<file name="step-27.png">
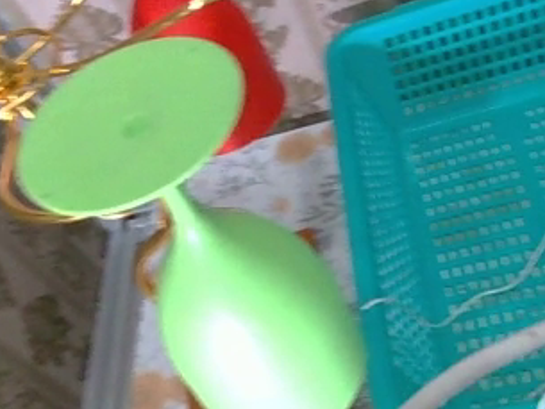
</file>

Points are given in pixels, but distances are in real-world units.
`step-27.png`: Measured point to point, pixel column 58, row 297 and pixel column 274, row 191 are 222 mm apart.
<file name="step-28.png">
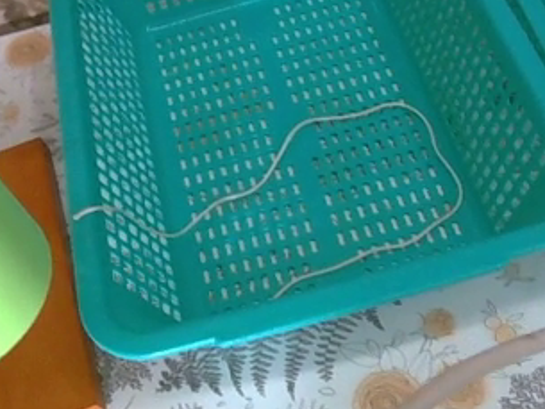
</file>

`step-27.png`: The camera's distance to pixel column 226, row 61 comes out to 217 mm.
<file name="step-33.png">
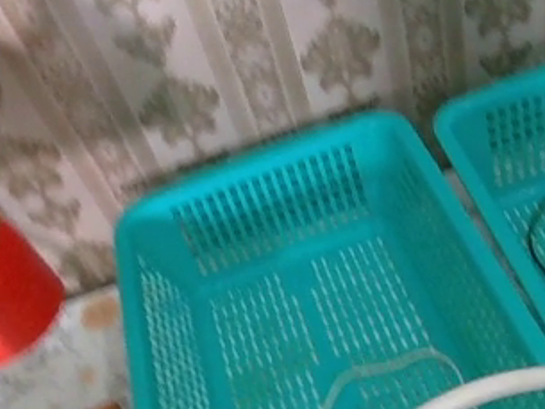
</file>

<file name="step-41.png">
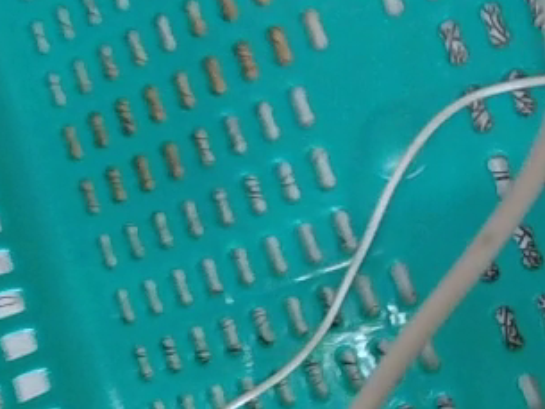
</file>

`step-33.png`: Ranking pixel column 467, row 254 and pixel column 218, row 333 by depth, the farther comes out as pixel column 218, row 333.
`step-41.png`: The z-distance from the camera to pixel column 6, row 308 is 172 mm.
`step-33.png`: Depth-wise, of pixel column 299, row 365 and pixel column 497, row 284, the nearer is pixel column 497, row 284.
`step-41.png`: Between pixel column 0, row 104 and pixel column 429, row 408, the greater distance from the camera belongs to pixel column 0, row 104.
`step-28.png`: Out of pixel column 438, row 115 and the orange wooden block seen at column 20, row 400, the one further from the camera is pixel column 438, row 115.
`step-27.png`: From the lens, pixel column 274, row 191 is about 637 mm away.
